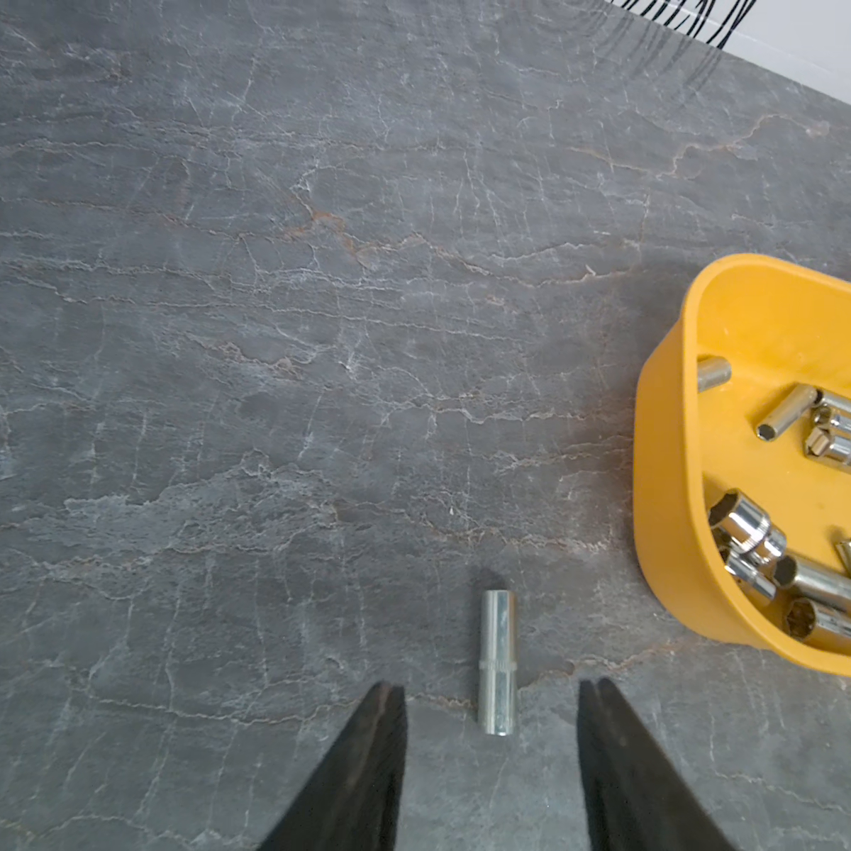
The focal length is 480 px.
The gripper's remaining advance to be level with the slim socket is 0.063 m.
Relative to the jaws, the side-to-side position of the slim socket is 0.003 m right.
